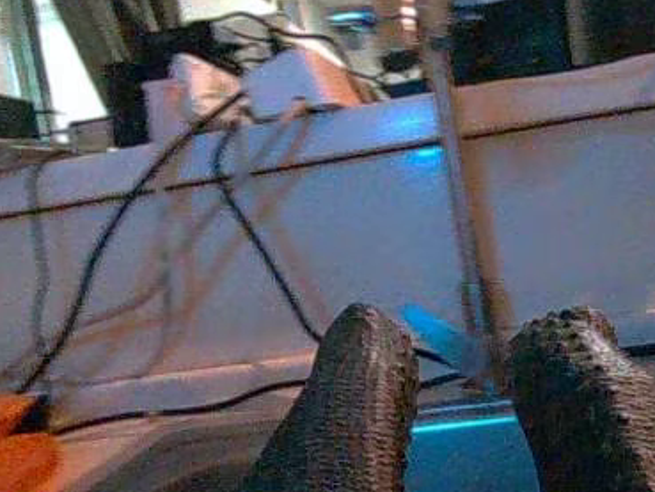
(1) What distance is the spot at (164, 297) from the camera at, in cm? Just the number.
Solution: 61.7
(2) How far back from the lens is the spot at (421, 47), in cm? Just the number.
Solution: 32.4
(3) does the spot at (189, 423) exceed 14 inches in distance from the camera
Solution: yes
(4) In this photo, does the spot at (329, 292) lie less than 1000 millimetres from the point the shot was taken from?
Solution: yes
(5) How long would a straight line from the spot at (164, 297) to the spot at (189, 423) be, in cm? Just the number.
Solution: 11.1
